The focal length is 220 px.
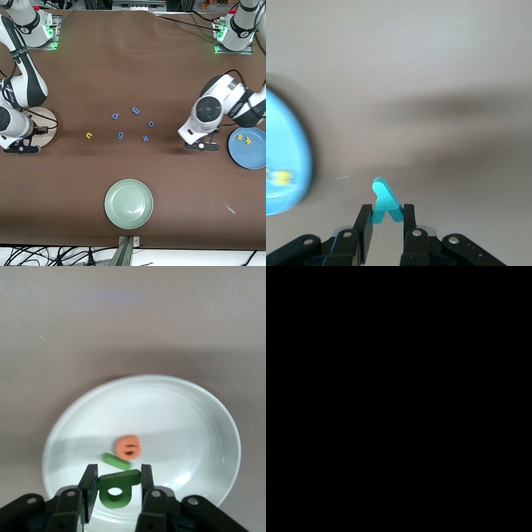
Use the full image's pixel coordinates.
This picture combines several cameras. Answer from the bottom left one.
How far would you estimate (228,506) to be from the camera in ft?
0.904

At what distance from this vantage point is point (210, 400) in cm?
19.9

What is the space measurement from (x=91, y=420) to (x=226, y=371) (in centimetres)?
14.4

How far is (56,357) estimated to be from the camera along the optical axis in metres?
0.197

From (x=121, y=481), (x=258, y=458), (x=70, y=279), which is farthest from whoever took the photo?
(x=258, y=458)

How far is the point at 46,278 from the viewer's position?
17.6 cm

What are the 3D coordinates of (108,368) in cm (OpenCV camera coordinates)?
(-2.3, -2.9, 20.4)

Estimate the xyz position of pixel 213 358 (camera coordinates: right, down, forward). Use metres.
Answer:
(0.080, -0.040, 0.211)

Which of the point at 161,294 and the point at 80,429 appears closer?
the point at 161,294

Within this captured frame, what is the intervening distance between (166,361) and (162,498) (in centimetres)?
13.1

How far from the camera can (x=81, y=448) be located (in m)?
0.221

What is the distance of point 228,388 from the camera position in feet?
0.730

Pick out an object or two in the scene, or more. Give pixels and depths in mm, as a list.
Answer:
- cream-beige plate (193, 426): 225 mm

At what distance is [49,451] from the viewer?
0.195 meters

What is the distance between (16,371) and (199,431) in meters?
0.190

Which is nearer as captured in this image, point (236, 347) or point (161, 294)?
point (161, 294)

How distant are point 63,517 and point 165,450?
156 millimetres

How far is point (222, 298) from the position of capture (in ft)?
0.635
